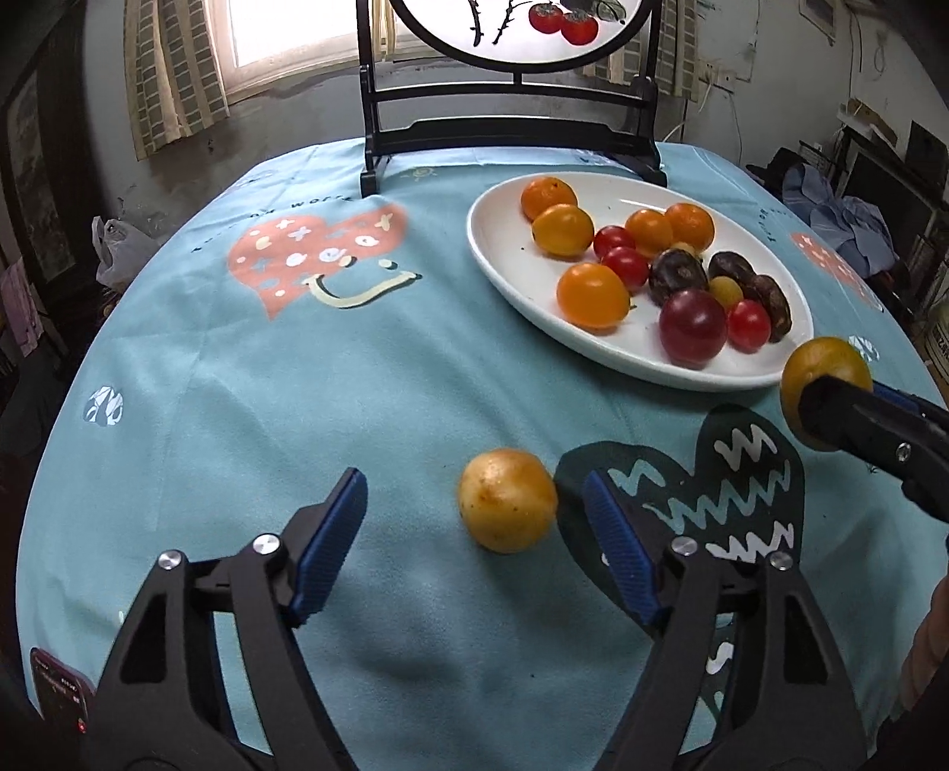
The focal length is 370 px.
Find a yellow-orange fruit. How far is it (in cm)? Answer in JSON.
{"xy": [507, 500], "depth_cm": 11.1}
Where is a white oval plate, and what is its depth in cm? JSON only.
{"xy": [510, 261], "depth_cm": 23.0}
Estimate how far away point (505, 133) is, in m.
0.369
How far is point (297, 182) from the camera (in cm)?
38.2
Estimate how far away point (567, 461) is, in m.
0.149
